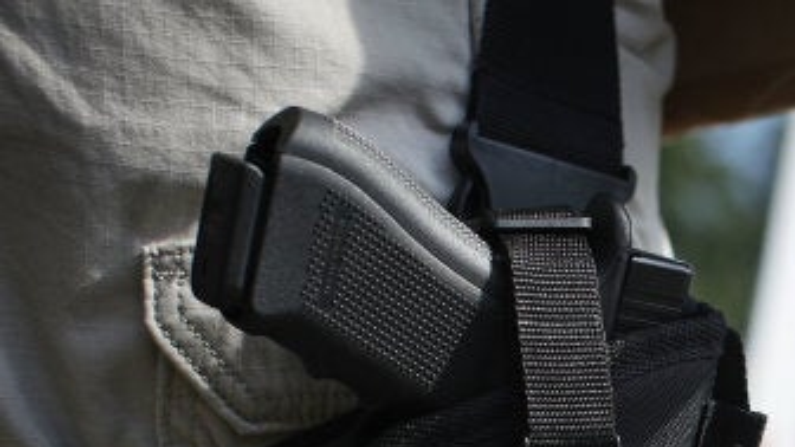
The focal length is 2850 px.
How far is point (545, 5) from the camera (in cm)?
93.6
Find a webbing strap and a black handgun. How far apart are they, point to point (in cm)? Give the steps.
Webbing strap: at (561, 424), depth ≈ 88.5 cm
Black handgun: at (382, 268), depth ≈ 86.0 cm
Difference across the image ≈ 7.0 cm
Depth difference = 88.5 - 86.0 = 2.5 cm
Total distance = √(difference across the image² + depth difference²) = √(7.0² + 2.5²) = 7.4 cm
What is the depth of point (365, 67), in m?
0.898
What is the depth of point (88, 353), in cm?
88.2
